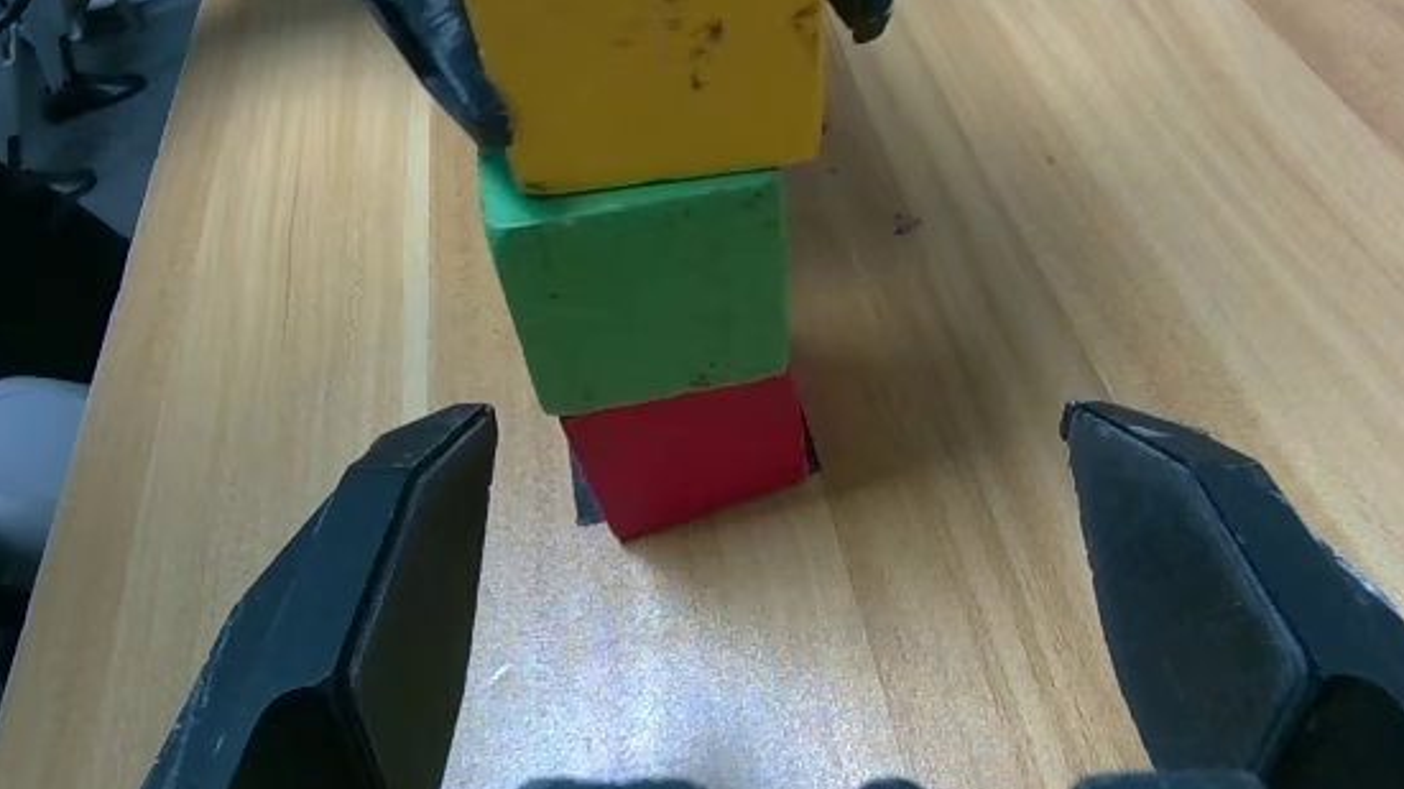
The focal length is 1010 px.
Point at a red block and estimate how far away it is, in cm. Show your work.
Location: (680, 458)
Edges: (589, 479), (802, 437)
Span in pixels = √((802 − 589)² + (479 − 437)²) = 217 px
True span ≈ 4.0 cm
Depth = focal length × true span / span in pixels = 1010 × 4.0 / 217 = 18.6 cm
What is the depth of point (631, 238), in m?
0.132
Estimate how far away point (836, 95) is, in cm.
26.7
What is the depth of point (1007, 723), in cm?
16.0
